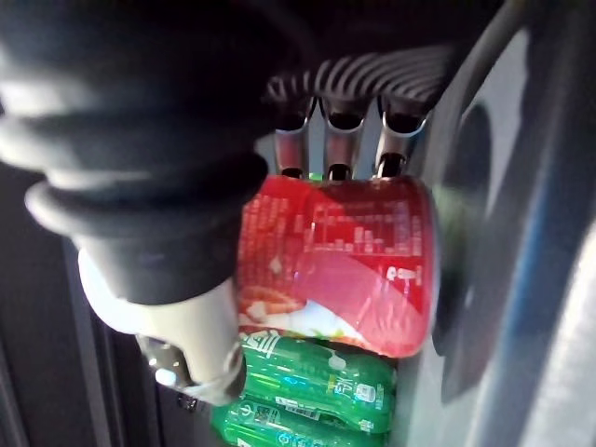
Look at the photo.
the surface at column 251, row 409 depth from viewpoint = 254 millimeters
the surface at column 486, row 304 depth from viewpoint = 67 millimeters
the surface at column 426, row 227 depth from viewpoint = 88 millimeters
the surface at column 339, row 292 depth from viewpoint = 91 millimeters
the surface at column 250, row 196 depth from viewpoint = 59 millimeters
the surface at column 461, row 205 depth from viewpoint = 94 millimeters
distance from the surface at column 326, row 411 to the surface at column 461, row 205 = 203 millimeters
viewer distance to the surface at column 326, row 411 = 226 millimeters
